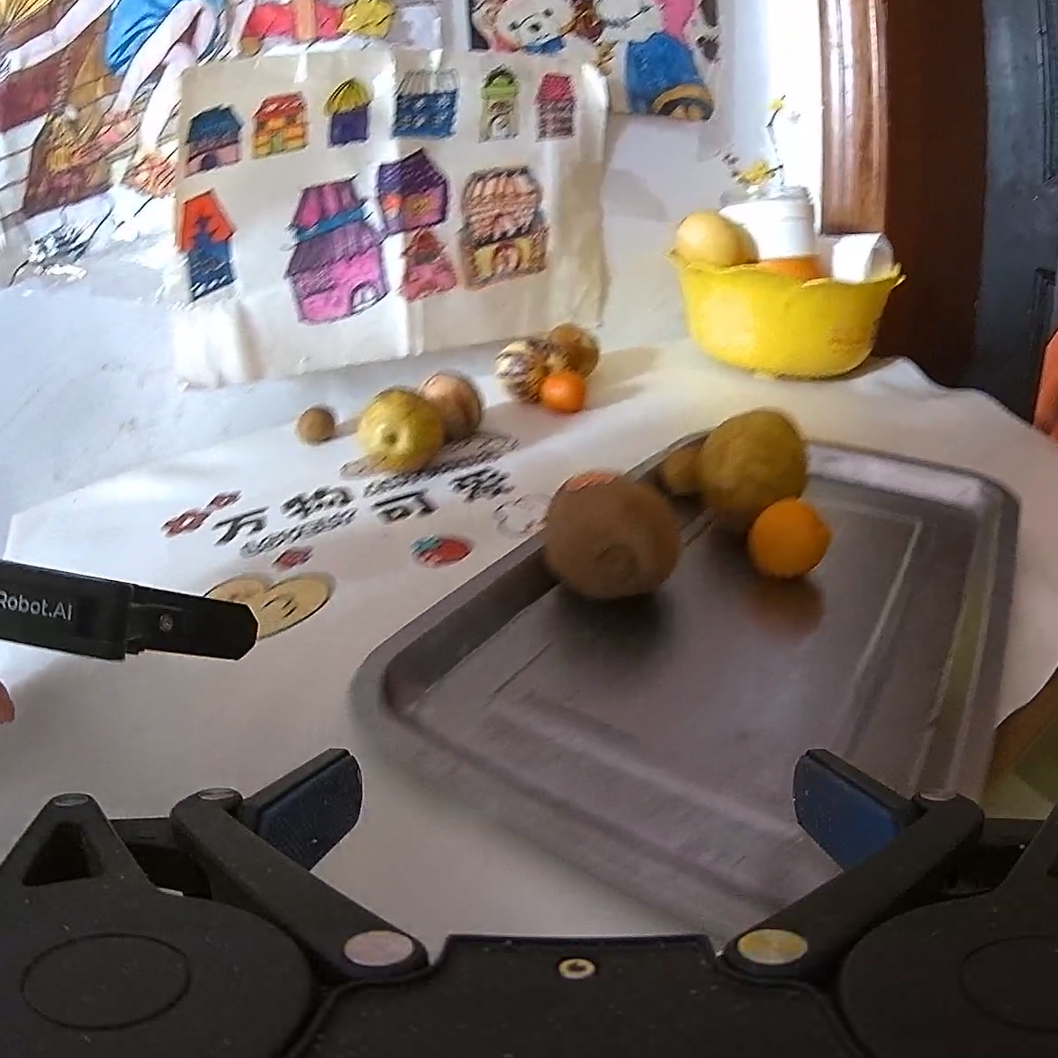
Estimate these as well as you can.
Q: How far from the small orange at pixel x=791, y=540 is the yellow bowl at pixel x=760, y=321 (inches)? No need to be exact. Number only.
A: 12
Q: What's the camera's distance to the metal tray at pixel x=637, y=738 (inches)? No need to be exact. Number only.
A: 8
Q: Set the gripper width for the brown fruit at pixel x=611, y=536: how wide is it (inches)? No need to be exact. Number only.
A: 2
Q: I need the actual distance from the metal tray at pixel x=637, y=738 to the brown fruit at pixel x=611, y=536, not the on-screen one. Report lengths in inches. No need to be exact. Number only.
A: 3
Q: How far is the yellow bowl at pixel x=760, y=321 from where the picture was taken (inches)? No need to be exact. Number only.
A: 19
